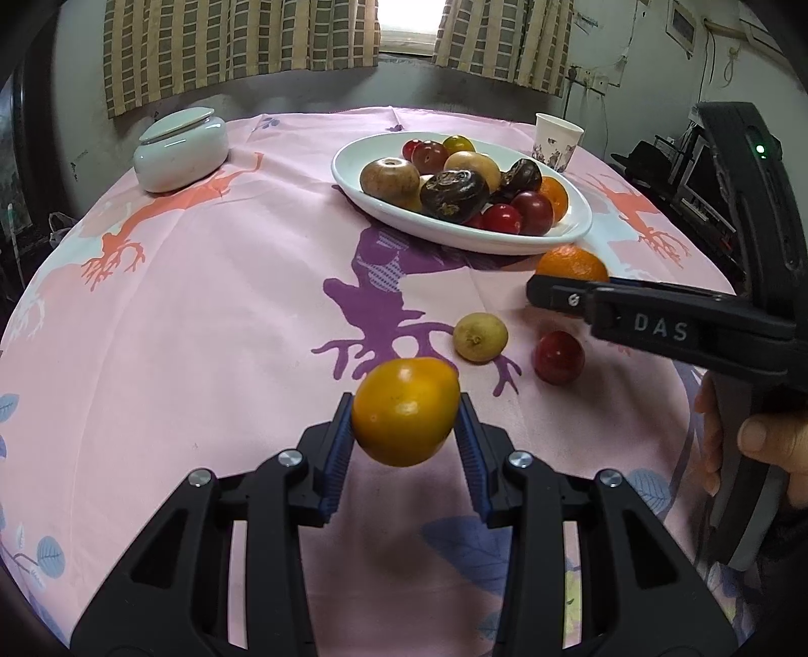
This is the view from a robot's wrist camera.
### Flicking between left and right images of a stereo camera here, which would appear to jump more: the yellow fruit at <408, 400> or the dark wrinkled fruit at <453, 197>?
the yellow fruit

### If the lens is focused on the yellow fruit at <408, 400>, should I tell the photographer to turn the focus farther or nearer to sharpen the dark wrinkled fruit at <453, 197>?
farther

